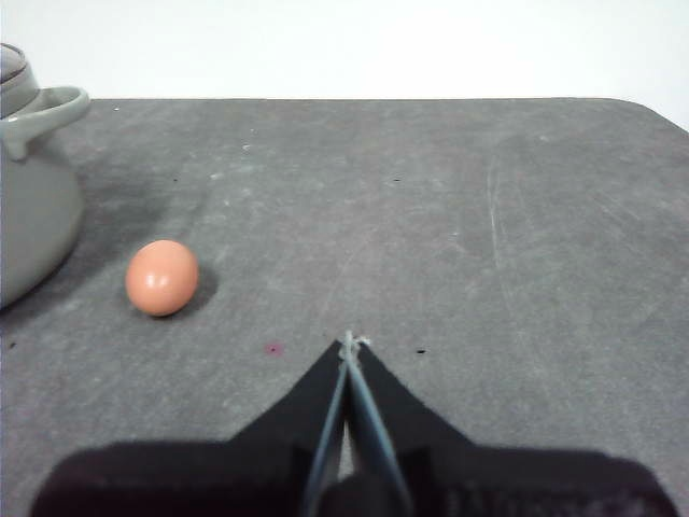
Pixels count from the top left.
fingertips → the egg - 8.1 in.
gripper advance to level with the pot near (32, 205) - 7.1 in.
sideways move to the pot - Left: 7.8 in.
